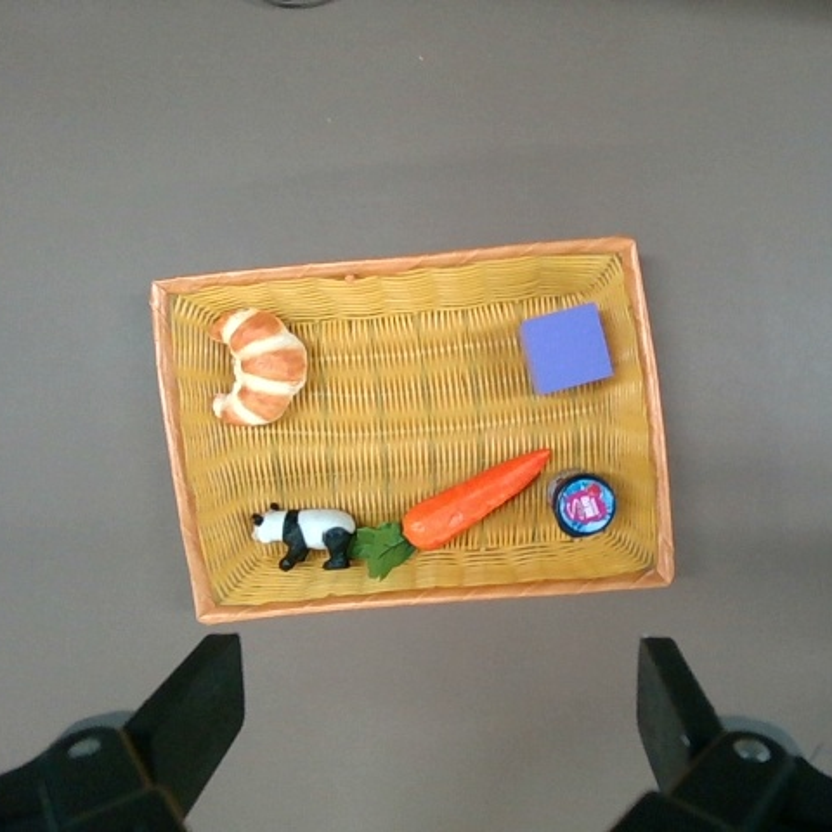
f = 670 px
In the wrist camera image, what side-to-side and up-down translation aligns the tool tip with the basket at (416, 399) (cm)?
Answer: left: 4.9 cm, up: 4.5 cm
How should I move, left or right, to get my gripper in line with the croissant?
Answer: left
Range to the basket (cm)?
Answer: ~59.8 cm
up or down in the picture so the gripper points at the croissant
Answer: up
